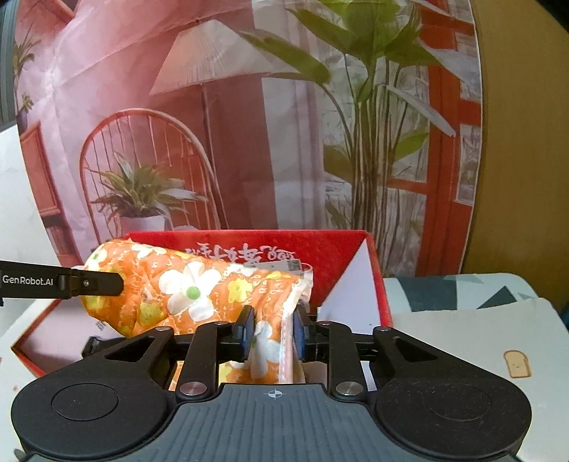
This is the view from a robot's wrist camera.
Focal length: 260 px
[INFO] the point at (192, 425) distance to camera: 0.04m
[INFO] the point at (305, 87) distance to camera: 0.38m
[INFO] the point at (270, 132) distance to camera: 0.43m
